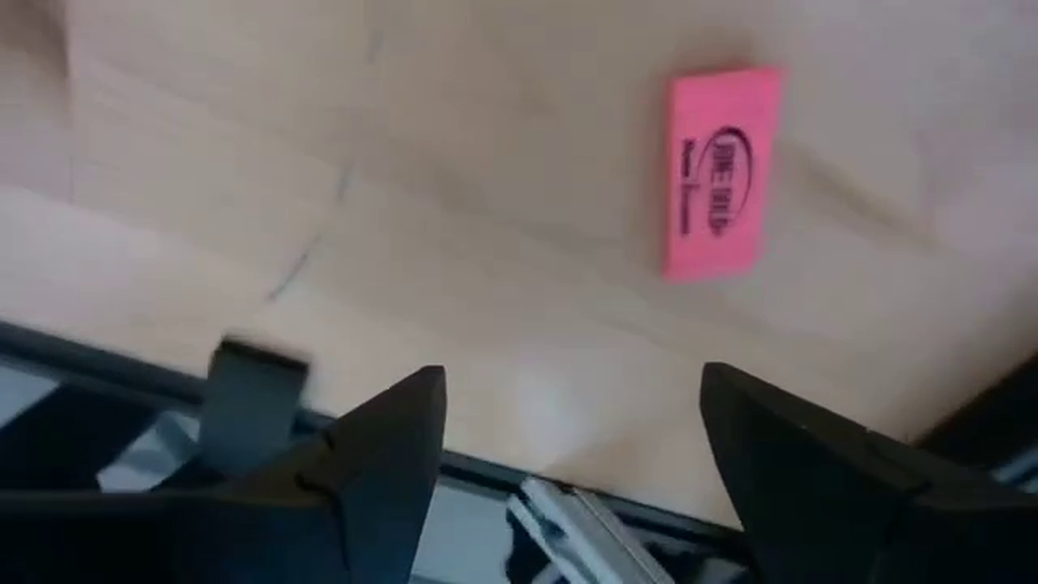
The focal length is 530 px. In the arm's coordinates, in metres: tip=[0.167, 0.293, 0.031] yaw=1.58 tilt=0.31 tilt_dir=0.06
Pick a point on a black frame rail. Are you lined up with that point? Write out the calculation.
Black frame rail: at (162, 383)
Where the gripper would land: (559, 278)
Gap right in the picture ≈ -0.118 m
Gap up in the picture ≈ -0.038 m
Picture right, in the arm's axes = (cos(yaw), sin(yaw)) = (cos(1.58), sin(1.58)) = (-0.009, 1.000)
Picture up, in the arm's axes = (-sin(yaw), cos(yaw)) = (-1.000, -0.009)
Move = gap right × picture right + gap up × picture up = -0.118 × (-0.009, 1.000) + (-0.038) × (-1.000, -0.009) = (0.039, -0.118) m
Goal = tip + move = (0.167, 0.293) + (0.039, -0.118) = (0.206, 0.175) m
Length of the move = √(0.039² + (-0.118)²) = 0.124 m
Lined up (within 0.02 m)? 0.124 ≥ 0.02, so no
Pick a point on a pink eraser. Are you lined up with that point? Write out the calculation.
Pink eraser: at (722, 169)
Where the gripper would land: (559, 278)
Gap right in the picture ≈ 0.034 m
Gap up in the picture ≈ 0.033 m
Picture right, in the arm's axes = (cos(yaw), sin(yaw)) = (cos(1.58), sin(1.58)) = (-0.009, 1.000)
Picture up, in the arm's axes = (-sin(yaw), cos(yaw)) = (-1.000, -0.009)
Move = gap right × picture right + gap up × picture up = 0.034 × (-0.009, 1.000) + 0.033 × (-1.000, -0.009) = (-0.033, 0.034) m
Goal = tip + move = (0.167, 0.293) + (-0.033, 0.034) = (0.134, 0.327) m
Length of the move = √((-0.033)² + 0.034²) = 0.047 m
Lined up (within 0.02 m)? 0.047 ≥ 0.02, so no
